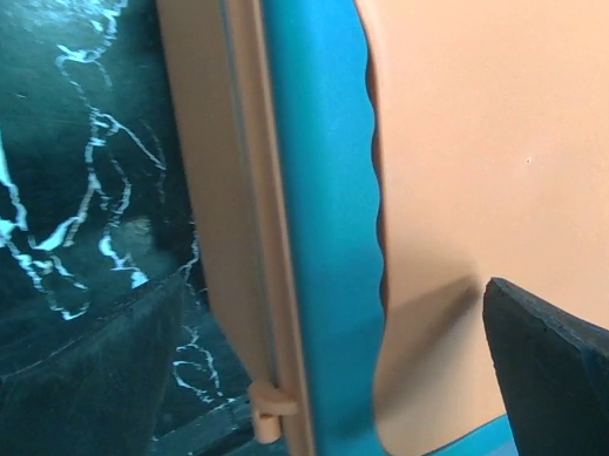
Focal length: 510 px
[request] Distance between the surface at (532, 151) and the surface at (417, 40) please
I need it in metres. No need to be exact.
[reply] About 0.05 m
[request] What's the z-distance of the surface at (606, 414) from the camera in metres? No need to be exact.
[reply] About 0.08 m
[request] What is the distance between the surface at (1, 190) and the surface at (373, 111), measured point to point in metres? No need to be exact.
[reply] About 0.19 m
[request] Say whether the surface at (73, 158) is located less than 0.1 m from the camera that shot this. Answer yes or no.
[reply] No
